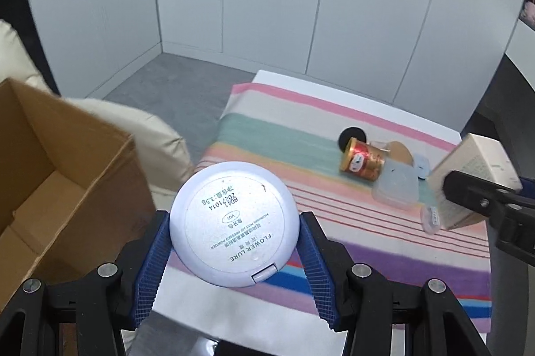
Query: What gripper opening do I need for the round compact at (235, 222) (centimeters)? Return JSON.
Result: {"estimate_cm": 5.5}
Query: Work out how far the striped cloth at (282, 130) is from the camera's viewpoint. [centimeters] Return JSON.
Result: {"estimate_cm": 48.3}
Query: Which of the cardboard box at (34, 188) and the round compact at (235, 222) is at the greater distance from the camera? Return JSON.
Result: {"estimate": "cardboard box"}
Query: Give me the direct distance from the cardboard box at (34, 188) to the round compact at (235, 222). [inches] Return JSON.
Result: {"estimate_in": 18.6}
